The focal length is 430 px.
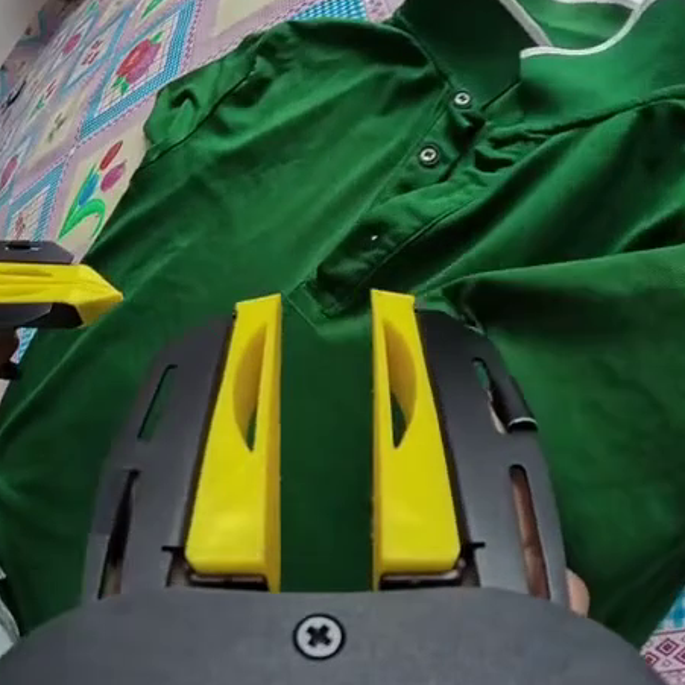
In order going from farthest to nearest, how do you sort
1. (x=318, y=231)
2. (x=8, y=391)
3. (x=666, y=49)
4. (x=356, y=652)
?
(x=8, y=391), (x=318, y=231), (x=666, y=49), (x=356, y=652)

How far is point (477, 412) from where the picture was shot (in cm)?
8.3

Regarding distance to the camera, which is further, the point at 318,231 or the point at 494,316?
the point at 318,231

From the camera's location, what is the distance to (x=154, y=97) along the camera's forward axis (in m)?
0.473

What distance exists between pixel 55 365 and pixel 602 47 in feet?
1.770

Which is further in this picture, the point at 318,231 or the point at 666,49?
the point at 318,231

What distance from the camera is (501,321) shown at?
0.180 meters

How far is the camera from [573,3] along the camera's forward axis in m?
0.215

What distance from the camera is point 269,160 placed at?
0.309 m

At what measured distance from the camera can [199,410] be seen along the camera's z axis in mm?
83

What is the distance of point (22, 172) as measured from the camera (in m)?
0.714

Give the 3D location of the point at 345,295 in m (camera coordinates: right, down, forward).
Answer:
(0.001, -0.026, 0.233)

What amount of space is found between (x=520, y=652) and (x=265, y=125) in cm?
35.9

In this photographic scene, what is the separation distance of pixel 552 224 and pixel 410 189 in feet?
0.277

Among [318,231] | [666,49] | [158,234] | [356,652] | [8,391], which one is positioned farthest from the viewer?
[8,391]

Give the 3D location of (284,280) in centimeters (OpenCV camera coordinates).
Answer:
(-3.7, -3.9, 26.5)

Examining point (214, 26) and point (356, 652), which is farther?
point (214, 26)

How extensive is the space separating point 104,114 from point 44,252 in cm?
48.9

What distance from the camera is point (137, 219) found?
0.371 metres

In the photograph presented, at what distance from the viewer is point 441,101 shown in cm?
24.2

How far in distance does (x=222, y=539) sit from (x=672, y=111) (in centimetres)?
24.3

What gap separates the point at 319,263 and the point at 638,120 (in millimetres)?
187

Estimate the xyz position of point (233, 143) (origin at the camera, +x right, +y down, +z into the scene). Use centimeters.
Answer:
(-9.2, -16.6, 32.7)
